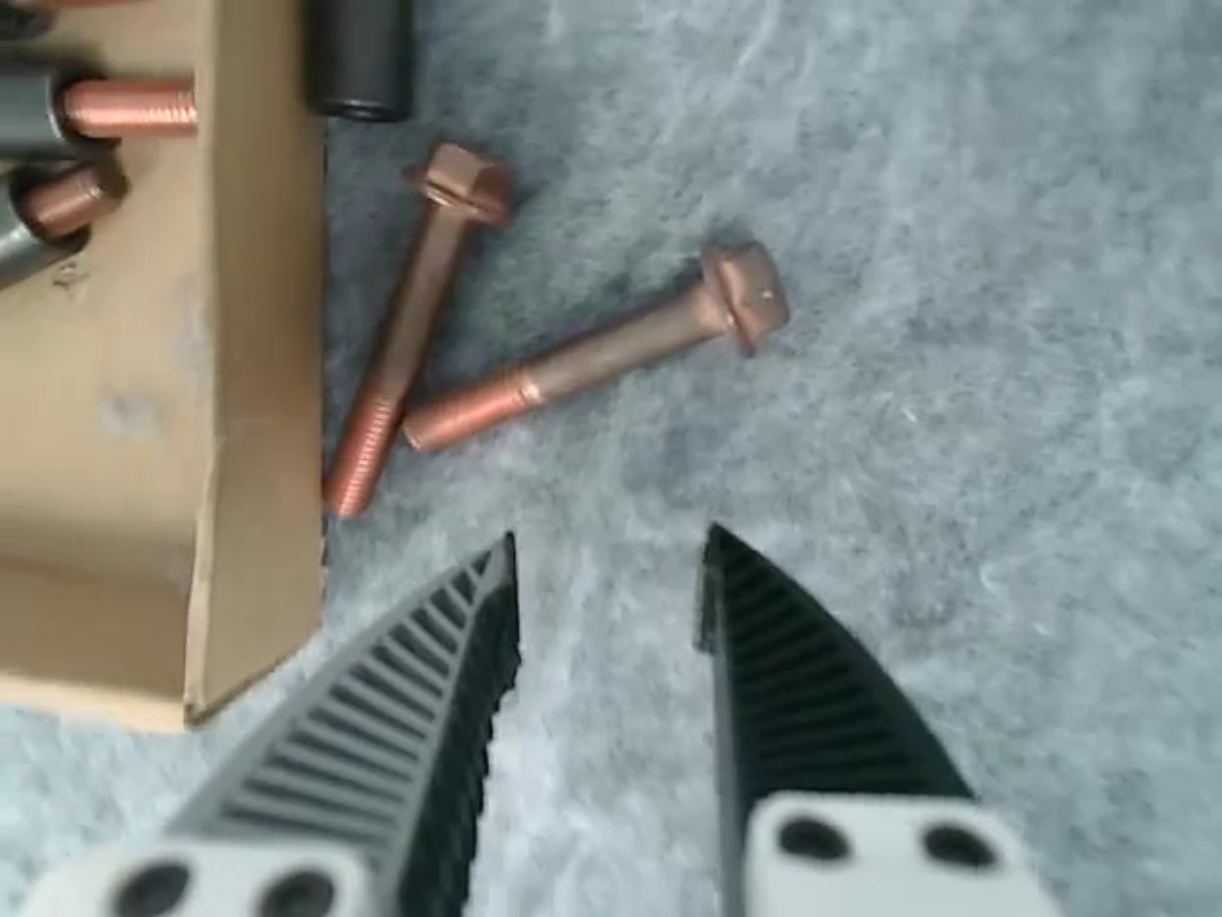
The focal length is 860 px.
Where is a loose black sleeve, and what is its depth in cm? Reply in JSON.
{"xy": [359, 46], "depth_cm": 15.9}
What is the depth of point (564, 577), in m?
0.181
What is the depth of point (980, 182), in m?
0.150
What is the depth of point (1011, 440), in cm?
15.7
